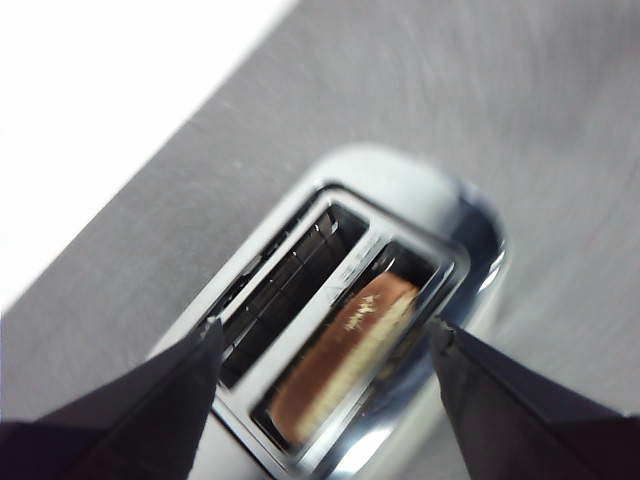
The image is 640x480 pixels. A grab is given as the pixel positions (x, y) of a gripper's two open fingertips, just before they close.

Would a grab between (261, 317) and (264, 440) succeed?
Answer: No

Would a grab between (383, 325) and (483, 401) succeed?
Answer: No

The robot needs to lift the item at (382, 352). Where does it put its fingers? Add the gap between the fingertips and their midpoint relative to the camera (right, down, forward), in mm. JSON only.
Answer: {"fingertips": [[316, 332], [383, 384]], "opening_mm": 49, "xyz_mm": [12, 66, 257]}

